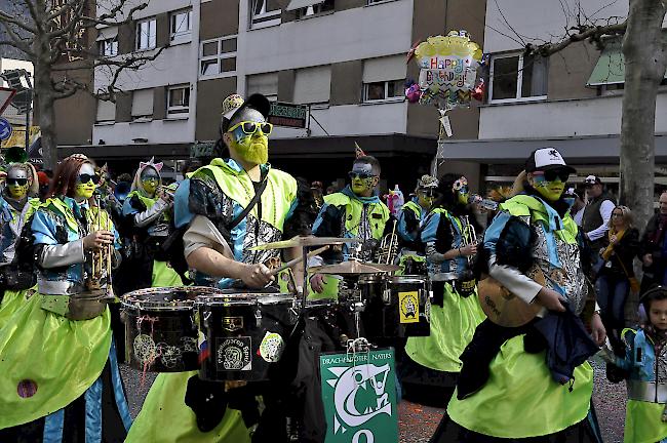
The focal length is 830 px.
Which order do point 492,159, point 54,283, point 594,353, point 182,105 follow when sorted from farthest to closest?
1. point 182,105
2. point 492,159
3. point 54,283
4. point 594,353

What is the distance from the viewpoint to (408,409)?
6855 mm

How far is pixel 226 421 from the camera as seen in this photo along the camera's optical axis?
12.0ft

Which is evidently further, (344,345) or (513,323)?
(513,323)

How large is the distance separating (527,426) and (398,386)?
2.18 m

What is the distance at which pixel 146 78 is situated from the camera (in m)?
27.8

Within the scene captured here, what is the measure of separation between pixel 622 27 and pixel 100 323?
8.70 m

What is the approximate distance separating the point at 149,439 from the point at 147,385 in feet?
12.1

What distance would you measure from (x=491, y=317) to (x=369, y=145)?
48.4 ft

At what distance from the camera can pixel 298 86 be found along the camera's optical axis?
22172mm

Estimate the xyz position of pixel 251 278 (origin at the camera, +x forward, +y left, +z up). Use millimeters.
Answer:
(3211, 315, -220)

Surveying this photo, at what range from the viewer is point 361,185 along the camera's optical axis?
24.1 ft

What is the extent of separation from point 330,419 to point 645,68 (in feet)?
27.1

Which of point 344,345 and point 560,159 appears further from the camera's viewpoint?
point 560,159

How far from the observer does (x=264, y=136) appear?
12.6 feet

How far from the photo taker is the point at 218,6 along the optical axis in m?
25.1

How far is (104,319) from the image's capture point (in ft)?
16.1

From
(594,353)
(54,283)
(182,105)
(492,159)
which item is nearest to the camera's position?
(594,353)

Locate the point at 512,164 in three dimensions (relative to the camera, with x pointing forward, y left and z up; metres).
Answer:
(16.72, -3.60, 1.15)

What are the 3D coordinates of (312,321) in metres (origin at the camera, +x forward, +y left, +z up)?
(3.41, 0.09, -0.41)

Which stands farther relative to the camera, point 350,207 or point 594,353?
point 350,207

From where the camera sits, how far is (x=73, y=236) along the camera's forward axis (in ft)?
15.8

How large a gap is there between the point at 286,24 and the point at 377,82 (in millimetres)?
3983
